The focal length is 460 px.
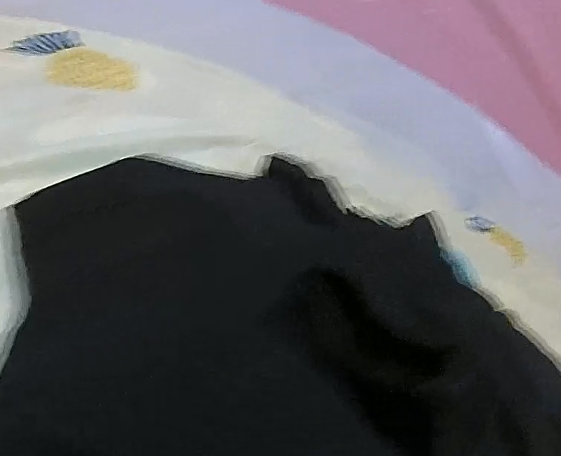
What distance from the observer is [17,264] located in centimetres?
25.1

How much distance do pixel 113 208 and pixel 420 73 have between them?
22.98 inches

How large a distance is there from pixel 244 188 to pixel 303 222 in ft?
0.18

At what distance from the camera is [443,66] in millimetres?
683

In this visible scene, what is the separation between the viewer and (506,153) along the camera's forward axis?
0.76 m

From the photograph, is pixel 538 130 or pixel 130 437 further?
pixel 538 130

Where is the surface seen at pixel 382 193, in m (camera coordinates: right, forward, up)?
(0.140, 0.617, 0.052)

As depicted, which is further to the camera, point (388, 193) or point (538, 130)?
point (538, 130)

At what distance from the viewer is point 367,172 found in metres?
0.64

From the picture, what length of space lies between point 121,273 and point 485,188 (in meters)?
0.74

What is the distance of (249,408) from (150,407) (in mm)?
48

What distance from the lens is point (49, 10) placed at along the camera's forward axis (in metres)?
0.58

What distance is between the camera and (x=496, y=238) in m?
0.77

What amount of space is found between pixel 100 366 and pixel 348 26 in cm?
62.6

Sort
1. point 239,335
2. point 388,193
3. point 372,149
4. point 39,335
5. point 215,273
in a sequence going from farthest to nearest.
1. point 372,149
2. point 388,193
3. point 215,273
4. point 239,335
5. point 39,335

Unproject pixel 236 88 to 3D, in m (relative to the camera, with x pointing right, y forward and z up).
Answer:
(-0.055, 0.635, 0.203)

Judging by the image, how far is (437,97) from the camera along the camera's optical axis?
0.71 metres

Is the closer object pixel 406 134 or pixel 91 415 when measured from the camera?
pixel 91 415

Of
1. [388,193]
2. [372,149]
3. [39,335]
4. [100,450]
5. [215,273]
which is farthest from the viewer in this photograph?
[372,149]

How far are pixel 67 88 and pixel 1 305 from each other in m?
0.34

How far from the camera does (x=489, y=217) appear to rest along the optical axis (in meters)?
0.83

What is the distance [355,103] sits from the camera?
2.340ft

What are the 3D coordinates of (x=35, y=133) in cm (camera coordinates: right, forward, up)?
(-22.2, 38.3, 10.2)
